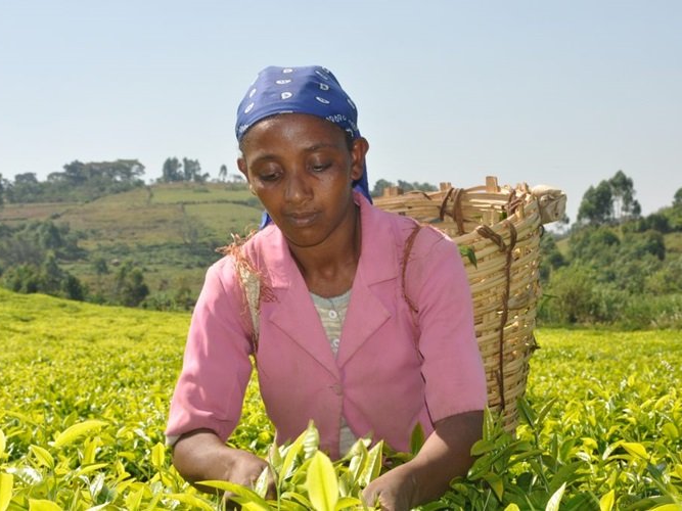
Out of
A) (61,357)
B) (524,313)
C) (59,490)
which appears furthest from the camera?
(61,357)

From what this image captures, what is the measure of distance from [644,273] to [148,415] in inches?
2800

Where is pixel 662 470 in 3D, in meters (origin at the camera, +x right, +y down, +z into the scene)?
(0.66, 0.44, 1.65)

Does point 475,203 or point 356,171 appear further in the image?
point 475,203

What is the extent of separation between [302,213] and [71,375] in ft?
18.3

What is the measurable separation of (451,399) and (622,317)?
35.0m

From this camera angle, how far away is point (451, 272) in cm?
209

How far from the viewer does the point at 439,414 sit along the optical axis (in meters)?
1.91

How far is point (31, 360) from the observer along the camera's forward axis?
10200 mm

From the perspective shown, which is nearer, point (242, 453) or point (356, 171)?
point (242, 453)

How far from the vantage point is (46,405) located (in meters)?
4.56

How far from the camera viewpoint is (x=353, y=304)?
216 cm

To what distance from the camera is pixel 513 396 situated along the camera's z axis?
2.94 m

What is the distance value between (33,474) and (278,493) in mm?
670

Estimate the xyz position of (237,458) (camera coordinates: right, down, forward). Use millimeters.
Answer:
(-222, 436, 1720)

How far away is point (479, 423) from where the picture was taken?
6.22 feet

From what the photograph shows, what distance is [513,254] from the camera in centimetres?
284

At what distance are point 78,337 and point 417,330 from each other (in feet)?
54.6

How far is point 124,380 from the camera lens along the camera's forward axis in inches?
262

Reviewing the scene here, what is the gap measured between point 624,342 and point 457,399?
13.5 meters

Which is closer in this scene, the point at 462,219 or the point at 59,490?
the point at 59,490

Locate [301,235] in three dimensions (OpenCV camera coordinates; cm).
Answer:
(-10, -5, 205)

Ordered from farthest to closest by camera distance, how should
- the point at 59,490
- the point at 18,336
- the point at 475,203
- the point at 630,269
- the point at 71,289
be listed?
the point at 630,269, the point at 71,289, the point at 18,336, the point at 475,203, the point at 59,490
